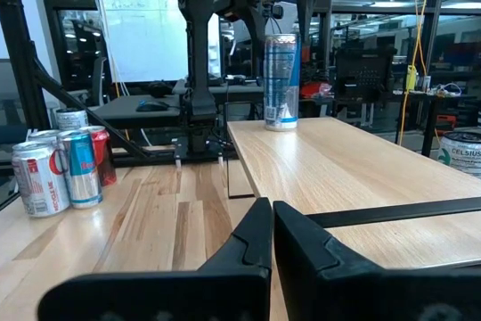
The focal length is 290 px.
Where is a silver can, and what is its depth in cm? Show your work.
Location: (36, 160)
Edge pixels: (30, 142), (51, 215)
Apparent span = sqrt((51 - 30)**2 + (215 - 142)**2) = 76 px
Real span ~ 12.6 cm
Depth = focal length * real span / apparent span = 290 * 12.6 / 76 = 48.1 cm
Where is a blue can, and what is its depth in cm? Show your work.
Location: (73, 139)
Edge pixels: (72, 130), (88, 207)
Apparent span = sqrt((88 - 72)**2 + (207 - 130)**2) = 79 px
Real span ~ 14.0 cm
Depth = focal length * real span / apparent span = 290 * 14.0 / 79 = 51.4 cm
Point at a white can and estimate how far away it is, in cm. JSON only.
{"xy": [468, 150], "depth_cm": 33.9}
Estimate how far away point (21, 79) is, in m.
0.62
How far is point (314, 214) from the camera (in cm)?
20.3
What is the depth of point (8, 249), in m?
0.41
